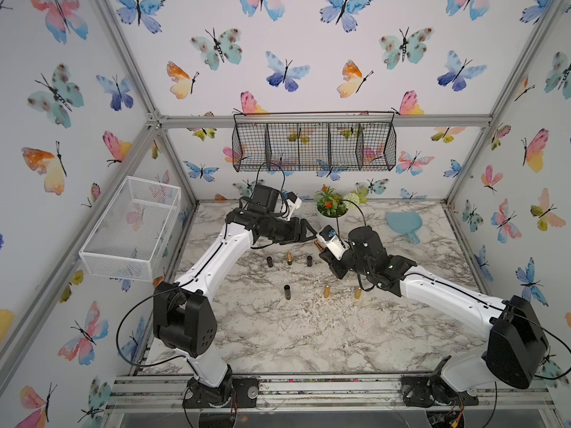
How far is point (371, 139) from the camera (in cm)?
99.2
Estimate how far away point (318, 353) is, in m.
0.82
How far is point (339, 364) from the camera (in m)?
0.81
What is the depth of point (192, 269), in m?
0.49
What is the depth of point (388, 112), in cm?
95.5
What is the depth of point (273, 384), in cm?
77.6
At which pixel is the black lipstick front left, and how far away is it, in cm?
(288, 294), 90.5 cm
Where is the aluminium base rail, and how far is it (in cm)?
(334, 391), 76.7 cm
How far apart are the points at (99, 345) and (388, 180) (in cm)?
116.2
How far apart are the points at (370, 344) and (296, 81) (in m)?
0.87
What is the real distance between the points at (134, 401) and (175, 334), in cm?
47.2
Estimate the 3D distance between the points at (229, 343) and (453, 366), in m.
0.62
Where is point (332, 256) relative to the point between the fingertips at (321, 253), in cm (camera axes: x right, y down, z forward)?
2.6, -0.1, -9.4
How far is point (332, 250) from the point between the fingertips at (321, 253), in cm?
10.3
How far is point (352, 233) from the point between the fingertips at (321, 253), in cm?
18.9
